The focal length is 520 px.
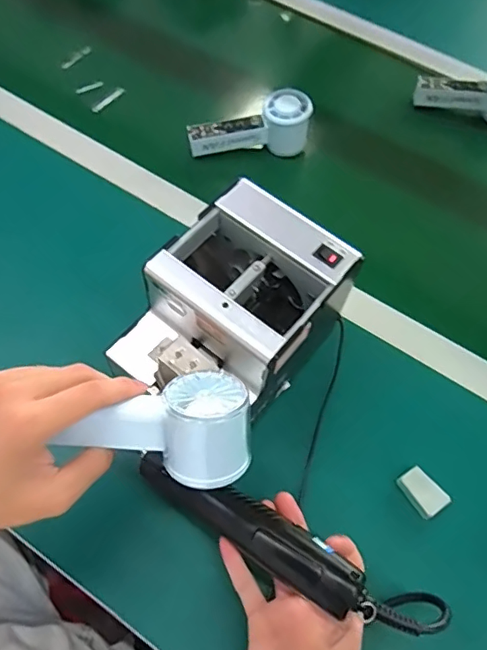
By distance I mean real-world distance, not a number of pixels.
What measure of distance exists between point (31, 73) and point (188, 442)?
1.079 metres

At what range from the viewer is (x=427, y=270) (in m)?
0.969

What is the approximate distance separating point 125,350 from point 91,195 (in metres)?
0.290

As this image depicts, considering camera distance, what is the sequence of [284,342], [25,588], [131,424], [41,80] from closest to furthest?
[131,424] < [284,342] < [25,588] < [41,80]

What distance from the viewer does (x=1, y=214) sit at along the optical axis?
62.0 cm

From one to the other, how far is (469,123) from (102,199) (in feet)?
1.698

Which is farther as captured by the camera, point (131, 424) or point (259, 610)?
point (259, 610)

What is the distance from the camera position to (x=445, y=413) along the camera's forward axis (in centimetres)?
50.0

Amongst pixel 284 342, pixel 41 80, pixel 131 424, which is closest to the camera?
pixel 131 424

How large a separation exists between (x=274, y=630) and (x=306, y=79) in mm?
1198

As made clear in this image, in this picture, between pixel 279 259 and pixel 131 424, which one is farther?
pixel 279 259

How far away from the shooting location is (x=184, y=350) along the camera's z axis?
1.339ft

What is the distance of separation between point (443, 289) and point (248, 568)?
2.429ft

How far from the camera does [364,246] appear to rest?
0.965 metres

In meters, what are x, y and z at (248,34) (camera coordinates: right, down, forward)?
(0.011, -0.600, 1.073)

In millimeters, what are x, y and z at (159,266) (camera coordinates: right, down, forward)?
(-65, -45, 399)

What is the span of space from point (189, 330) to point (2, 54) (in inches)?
37.53

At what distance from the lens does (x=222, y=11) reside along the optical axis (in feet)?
3.285

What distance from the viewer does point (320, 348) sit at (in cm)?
51.3

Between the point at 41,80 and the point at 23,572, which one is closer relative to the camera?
the point at 23,572

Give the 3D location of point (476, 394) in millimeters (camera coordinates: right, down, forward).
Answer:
(230, 68, 513)

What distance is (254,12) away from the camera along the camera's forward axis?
40.67 inches

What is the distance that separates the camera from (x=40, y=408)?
0.995ft
